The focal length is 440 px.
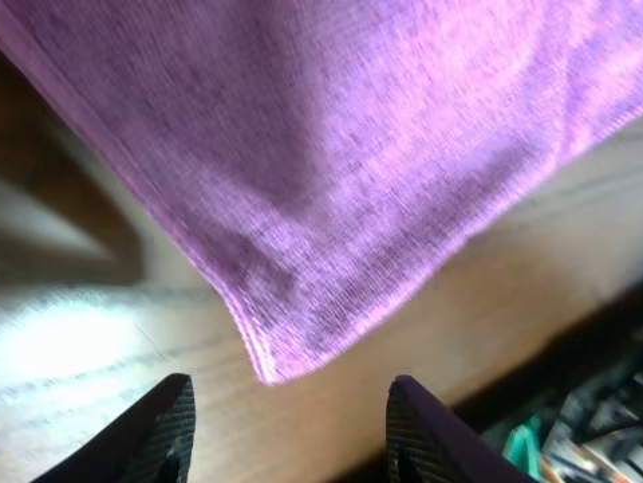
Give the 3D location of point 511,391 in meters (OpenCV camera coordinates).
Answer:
(0.116, 0.092, 0.276)

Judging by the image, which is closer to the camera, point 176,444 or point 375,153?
point 176,444

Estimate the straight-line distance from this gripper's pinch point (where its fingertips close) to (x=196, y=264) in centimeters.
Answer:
3.7

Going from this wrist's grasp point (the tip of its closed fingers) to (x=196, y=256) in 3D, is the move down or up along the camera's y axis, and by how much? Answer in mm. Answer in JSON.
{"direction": "up", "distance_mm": 30}

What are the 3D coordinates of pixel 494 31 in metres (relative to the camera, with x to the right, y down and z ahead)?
(0.050, -0.060, 0.129)

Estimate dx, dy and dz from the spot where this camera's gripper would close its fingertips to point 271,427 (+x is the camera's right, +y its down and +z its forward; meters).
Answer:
(-0.011, 0.037, 0.069)

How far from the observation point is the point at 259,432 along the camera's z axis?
161 millimetres

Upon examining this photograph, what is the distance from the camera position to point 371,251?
0.14 m

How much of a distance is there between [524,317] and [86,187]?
233mm

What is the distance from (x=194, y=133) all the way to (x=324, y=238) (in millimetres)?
50

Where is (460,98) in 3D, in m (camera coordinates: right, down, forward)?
(0.042, -0.043, 0.135)

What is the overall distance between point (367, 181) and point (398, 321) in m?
0.07

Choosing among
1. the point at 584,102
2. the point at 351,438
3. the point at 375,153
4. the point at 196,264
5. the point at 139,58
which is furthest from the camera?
the point at 351,438

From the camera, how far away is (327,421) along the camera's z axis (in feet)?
0.60

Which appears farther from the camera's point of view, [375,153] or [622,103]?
[622,103]

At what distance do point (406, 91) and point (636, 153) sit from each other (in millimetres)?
175

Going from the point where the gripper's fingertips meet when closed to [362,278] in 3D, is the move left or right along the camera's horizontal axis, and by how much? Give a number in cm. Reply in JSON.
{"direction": "right", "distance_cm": 2.1}

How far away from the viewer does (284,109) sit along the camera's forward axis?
4.05 inches

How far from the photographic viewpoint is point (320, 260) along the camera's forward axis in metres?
0.13

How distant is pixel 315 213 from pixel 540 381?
0.23 meters

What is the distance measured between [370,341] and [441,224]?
54 mm

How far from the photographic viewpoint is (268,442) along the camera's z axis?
16.7 cm

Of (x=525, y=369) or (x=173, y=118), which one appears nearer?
(x=173, y=118)

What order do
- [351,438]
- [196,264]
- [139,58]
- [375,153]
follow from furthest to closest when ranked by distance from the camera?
[351,438]
[375,153]
[196,264]
[139,58]

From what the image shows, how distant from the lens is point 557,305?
26.7 cm

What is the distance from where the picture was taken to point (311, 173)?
116 mm

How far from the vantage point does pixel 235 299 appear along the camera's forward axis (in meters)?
0.11
